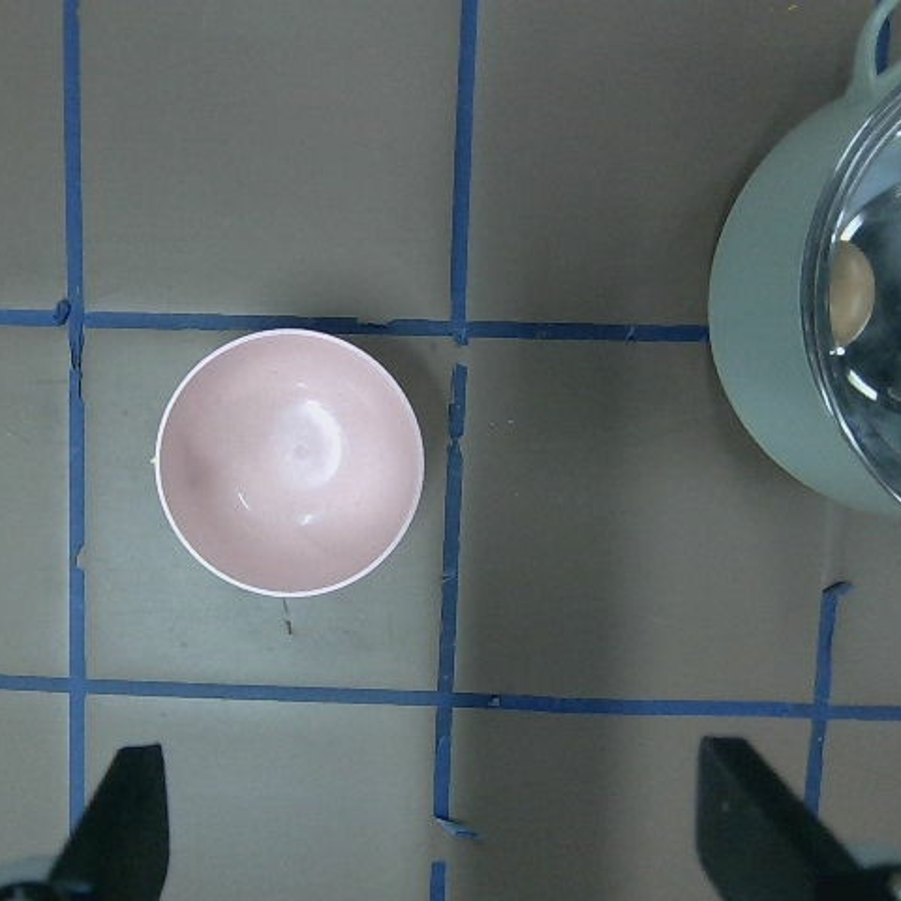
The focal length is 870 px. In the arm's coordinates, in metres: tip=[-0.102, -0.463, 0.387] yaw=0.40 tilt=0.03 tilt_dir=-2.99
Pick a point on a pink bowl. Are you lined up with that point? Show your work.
Pink bowl: pixel (288, 440)
Where the gripper would land: (400, 497)
Gap right in the image ≈ -0.069 m
Gap up in the image ≈ 0.030 m
Image right, in the arm's axes = (cos(yaw), sin(yaw)) = (cos(0.40), sin(0.40)) = (0.921, 0.389)
Image up, in the arm's axes = (-sin(yaw), cos(yaw)) = (-0.389, 0.921)
Move = gap right · image right + gap up · image up = -0.069 · (0.921, 0.389) + 0.030 · (-0.389, 0.921) = (-0.075, 0.001) m
Goal = tip + move = (-0.102, -0.463) + (-0.075, 0.001) = (-0.177, -0.462) m
Length of the move = √((-0.075)² + 0.001²) = 0.075 m
Lined up (within 0.02 m)? 0.075 ≥ 0.02, so no
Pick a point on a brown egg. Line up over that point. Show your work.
Brown egg: pixel (851, 276)
Where the gripper would land: (400, 497)
Gap right in the image ≈ 0.249 m
Gap up in the image ≈ 0.119 m
Image right, in the arm's axes = (cos(yaw), sin(yaw)) = (cos(0.40), sin(0.40)) = (0.921, 0.389)
Image up, in the arm's axes = (-sin(yaw), cos(yaw)) = (-0.389, 0.921)
Move = gap right · image right + gap up · image up = 0.249 · (0.921, 0.389) + 0.119 · (-0.389, 0.921) = (0.183, 0.206) m
Goal = tip + move = (-0.102, -0.463) + (0.183, 0.206) = (0.081, -0.257) m
Length of the move = √(0.183² + 0.206²) = 0.276 m
Lined up to begin with (within 0.02 m)? 0.276 ≥ 0.02, so no
